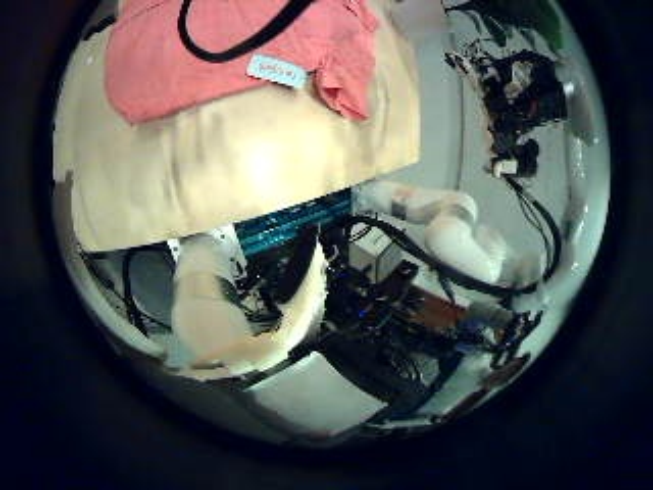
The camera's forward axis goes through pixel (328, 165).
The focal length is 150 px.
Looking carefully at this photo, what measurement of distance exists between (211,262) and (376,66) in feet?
1.868

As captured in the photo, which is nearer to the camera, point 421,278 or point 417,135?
point 417,135

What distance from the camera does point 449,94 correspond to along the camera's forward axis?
2.628 ft

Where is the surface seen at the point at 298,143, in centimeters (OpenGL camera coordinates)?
(-5.5, 4.0, -27.9)

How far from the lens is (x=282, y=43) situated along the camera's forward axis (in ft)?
0.726

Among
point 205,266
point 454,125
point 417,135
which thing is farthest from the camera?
point 454,125

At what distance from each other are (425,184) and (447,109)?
57.8 centimetres

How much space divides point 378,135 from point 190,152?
433 mm

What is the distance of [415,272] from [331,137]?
30.0cm

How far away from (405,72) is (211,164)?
2.186ft

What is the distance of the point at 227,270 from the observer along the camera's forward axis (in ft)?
0.562

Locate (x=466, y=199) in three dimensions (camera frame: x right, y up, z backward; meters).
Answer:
(0.293, -0.072, -0.254)

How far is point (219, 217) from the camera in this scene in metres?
0.205

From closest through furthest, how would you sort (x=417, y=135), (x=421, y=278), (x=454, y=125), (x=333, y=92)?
1. (x=333, y=92)
2. (x=417, y=135)
3. (x=454, y=125)
4. (x=421, y=278)

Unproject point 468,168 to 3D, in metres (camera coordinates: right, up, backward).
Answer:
(0.927, -0.020, -0.799)

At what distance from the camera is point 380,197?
406 millimetres

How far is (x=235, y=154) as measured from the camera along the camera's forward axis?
213mm

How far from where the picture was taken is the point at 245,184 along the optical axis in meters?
0.229

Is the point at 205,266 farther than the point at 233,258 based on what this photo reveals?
No

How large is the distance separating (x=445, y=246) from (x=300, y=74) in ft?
1.290

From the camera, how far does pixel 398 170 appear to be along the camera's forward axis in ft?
3.970

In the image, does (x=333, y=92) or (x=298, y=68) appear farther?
(x=333, y=92)

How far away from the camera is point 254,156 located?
232 millimetres
